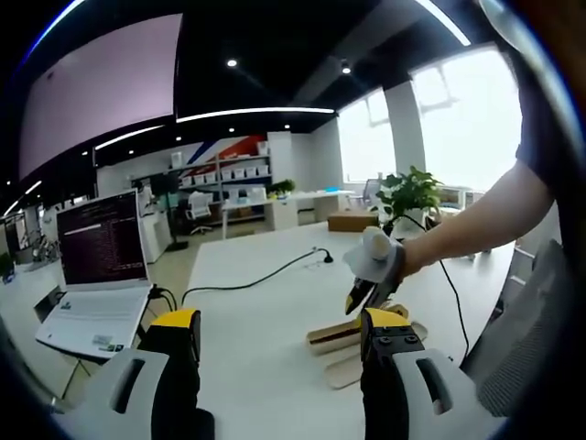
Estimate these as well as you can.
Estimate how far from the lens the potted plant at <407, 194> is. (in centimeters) 94.6 centimeters.
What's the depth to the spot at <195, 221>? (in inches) 203.3 inches.
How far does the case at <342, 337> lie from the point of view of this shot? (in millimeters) 346 millimeters.
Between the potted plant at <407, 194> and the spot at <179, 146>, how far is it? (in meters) 6.548 meters.
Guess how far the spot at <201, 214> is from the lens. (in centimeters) 493.1 centimeters.
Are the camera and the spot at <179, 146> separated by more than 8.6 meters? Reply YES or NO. NO.
